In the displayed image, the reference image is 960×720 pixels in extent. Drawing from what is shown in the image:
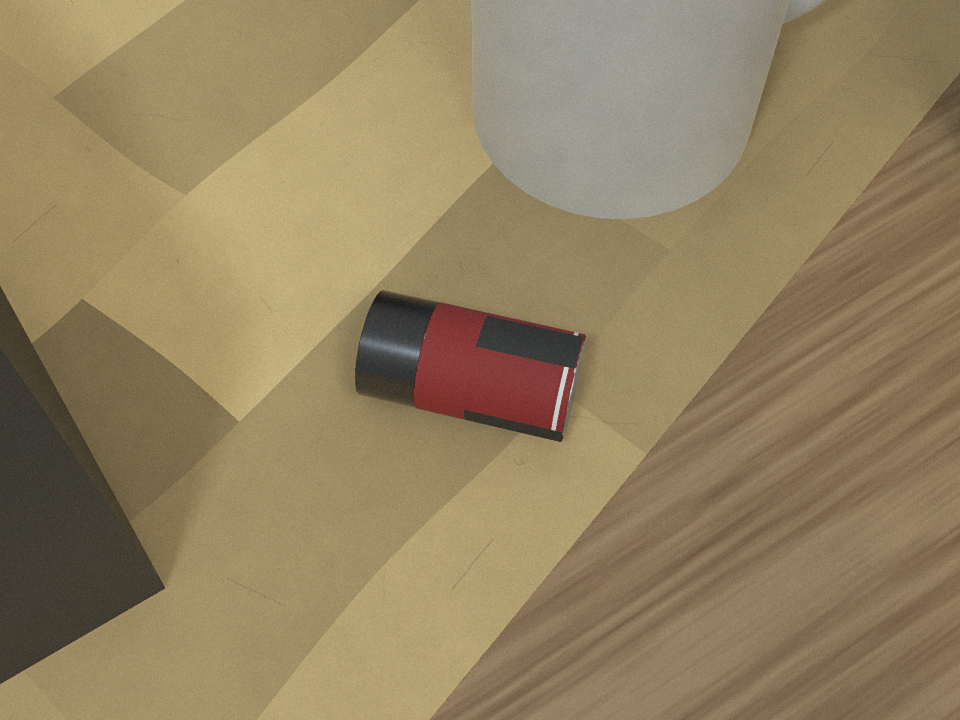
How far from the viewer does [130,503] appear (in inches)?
11.25

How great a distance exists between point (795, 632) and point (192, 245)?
179mm

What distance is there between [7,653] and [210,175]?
0.455 feet

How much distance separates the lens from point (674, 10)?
0.26 m

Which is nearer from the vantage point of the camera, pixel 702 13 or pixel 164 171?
pixel 702 13

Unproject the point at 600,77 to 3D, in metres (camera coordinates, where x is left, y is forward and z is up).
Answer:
(-0.028, 0.280, 0.065)

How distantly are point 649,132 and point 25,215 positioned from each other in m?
0.17

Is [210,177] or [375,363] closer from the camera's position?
[375,363]

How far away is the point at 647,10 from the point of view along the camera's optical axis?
0.26 metres

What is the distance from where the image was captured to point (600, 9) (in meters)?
0.26

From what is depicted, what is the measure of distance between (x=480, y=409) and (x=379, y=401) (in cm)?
3.2

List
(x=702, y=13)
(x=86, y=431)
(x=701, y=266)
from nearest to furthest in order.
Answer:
1. (x=702, y=13)
2. (x=86, y=431)
3. (x=701, y=266)

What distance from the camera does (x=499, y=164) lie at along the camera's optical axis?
0.33 m

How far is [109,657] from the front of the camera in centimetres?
26.8

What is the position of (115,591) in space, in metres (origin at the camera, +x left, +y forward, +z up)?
(0.079, 0.262, -0.050)

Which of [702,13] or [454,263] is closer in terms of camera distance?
[702,13]

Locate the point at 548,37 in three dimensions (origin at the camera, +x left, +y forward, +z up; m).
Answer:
(-0.016, 0.276, 0.073)

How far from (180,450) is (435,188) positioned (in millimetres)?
99

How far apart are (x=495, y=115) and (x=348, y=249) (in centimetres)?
5.2

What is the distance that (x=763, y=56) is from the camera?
0.964 ft

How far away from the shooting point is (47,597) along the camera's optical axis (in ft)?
0.81

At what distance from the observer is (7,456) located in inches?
7.97

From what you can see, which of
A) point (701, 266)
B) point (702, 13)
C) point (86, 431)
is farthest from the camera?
point (701, 266)
